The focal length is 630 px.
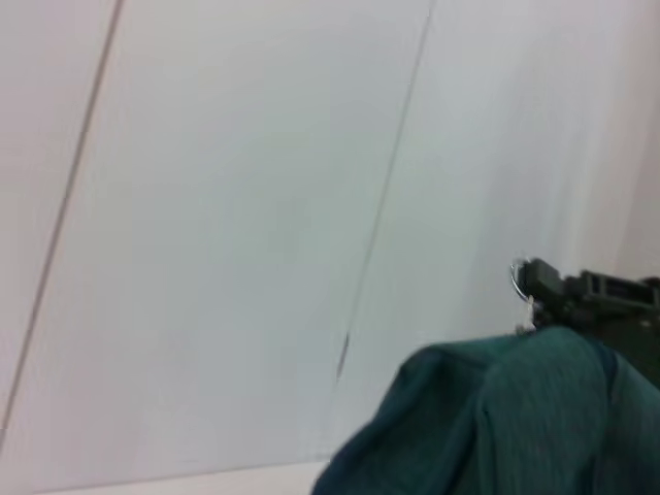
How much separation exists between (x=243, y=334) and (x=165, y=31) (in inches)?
10.81

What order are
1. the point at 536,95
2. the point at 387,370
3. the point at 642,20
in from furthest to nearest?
the point at 642,20 > the point at 536,95 > the point at 387,370

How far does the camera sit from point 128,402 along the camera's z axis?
507 millimetres

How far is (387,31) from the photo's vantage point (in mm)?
660

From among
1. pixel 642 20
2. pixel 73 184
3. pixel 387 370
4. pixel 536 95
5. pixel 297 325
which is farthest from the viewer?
pixel 642 20

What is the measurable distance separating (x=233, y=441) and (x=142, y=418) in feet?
0.383

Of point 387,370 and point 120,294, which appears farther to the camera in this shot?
point 387,370

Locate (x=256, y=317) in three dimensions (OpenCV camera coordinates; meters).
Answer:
(-0.064, 0.064, 0.599)

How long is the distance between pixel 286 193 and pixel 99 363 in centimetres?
22.6

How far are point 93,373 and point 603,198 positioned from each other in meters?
1.140

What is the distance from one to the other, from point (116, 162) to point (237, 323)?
0.637 feet

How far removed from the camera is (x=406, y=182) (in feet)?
2.458

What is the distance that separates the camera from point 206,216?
53.1cm

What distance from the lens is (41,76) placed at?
407 millimetres

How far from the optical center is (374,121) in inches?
26.65

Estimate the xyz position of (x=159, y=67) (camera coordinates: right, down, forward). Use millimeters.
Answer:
(-121, -136, 469)

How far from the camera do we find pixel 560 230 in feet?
3.823

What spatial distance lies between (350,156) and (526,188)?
0.462 metres

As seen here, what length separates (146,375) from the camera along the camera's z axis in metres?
0.515

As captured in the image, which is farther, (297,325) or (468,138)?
(468,138)

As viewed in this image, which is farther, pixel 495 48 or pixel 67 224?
pixel 495 48

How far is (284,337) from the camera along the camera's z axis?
0.636 metres

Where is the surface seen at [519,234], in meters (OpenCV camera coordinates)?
(0.319, -0.026, 1.029)
